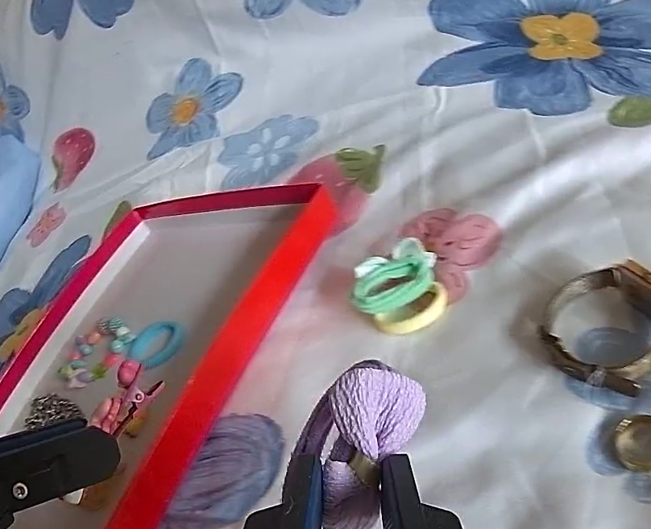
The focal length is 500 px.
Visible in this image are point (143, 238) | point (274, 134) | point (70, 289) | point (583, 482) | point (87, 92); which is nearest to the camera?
point (583, 482)

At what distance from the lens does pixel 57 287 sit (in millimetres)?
480

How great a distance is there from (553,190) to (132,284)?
0.31 m

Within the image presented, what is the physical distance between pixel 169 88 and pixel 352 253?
16.15 inches

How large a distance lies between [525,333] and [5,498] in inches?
8.54

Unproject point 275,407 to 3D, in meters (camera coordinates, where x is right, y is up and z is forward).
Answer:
(-0.024, -0.068, 0.230)

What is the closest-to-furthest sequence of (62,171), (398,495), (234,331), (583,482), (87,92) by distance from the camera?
(398,495)
(583,482)
(234,331)
(87,92)
(62,171)

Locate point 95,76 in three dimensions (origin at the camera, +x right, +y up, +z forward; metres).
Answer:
(-0.318, 0.273, 0.606)

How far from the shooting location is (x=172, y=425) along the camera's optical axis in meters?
0.21

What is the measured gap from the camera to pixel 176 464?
21.1cm

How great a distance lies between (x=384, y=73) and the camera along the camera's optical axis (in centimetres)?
48.0

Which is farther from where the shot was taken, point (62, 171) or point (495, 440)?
point (62, 171)

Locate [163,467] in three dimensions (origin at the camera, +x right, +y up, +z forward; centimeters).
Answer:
(-7.5, -9.0, 20.4)

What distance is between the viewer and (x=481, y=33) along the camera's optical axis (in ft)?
1.48

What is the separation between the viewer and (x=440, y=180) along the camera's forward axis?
0.33m

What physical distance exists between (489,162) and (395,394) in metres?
0.24

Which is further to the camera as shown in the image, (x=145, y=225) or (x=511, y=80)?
(x=145, y=225)

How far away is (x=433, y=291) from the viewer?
0.835 feet

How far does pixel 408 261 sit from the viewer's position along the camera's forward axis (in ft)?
0.88

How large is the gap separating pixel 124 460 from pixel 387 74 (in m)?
0.42

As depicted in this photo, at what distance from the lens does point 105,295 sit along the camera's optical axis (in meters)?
0.39

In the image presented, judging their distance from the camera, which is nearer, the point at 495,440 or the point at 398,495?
the point at 398,495

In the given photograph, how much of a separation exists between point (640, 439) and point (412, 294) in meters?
0.14
